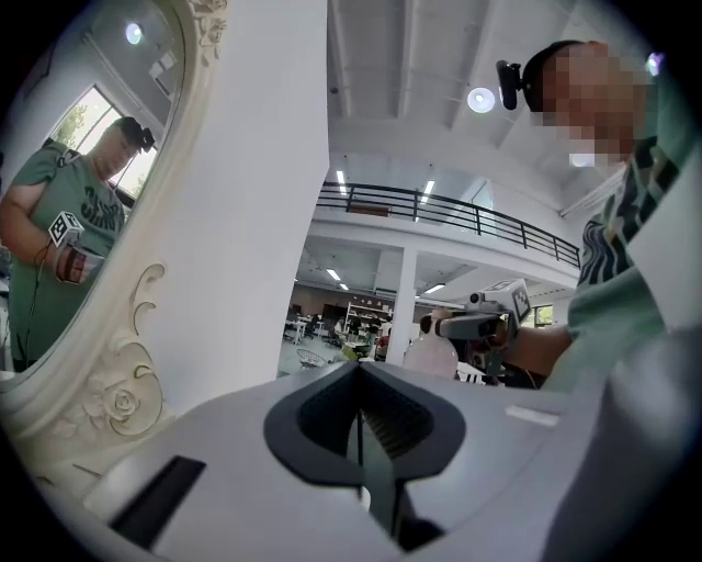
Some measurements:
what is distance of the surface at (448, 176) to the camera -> about 3.86 m
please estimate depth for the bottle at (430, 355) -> about 0.20 m
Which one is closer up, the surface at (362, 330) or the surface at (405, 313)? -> the surface at (405, 313)
